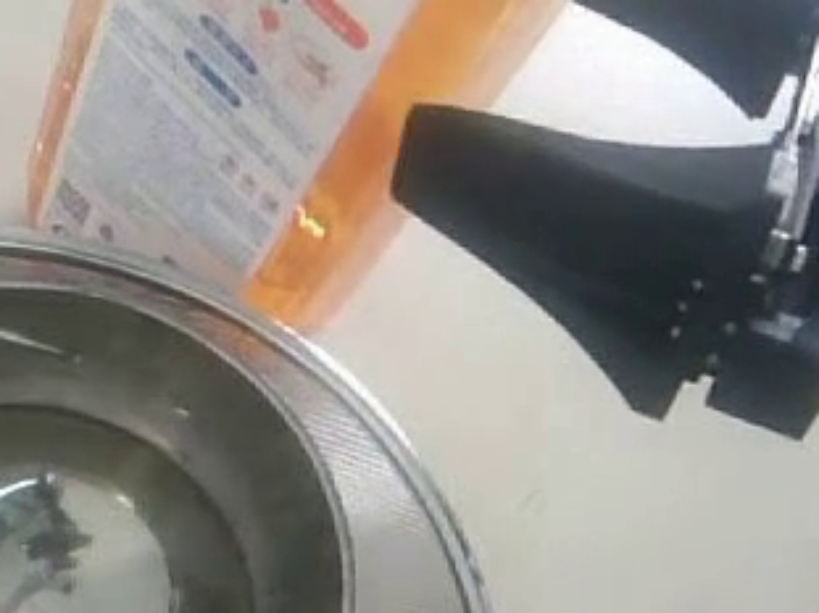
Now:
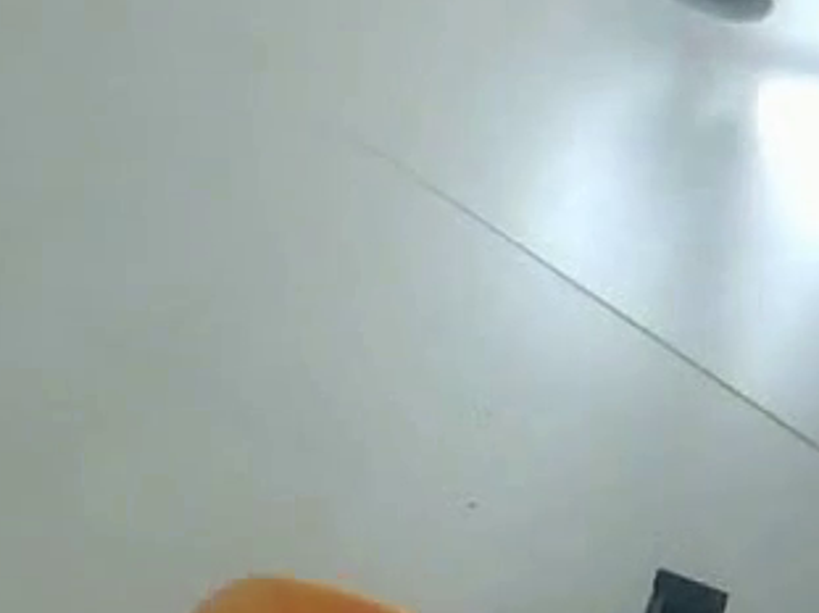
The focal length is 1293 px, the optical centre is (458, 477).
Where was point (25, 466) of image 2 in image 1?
out of view
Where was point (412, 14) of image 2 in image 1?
out of view
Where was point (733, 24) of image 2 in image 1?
out of view
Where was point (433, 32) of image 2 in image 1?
out of view
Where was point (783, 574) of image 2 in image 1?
out of view
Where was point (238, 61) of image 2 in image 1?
out of view
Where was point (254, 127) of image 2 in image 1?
out of view
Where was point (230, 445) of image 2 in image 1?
out of view
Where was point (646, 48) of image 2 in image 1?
out of view
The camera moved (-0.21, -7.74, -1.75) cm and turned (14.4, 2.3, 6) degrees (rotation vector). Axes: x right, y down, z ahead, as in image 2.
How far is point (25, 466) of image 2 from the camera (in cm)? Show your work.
In image 1: out of view, so can't triangulate
Estimated depth ≈ 50.3 cm
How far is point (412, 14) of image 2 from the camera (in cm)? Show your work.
In image 1: out of view, so can't triangulate
Estimated depth ≈ 83.1 cm
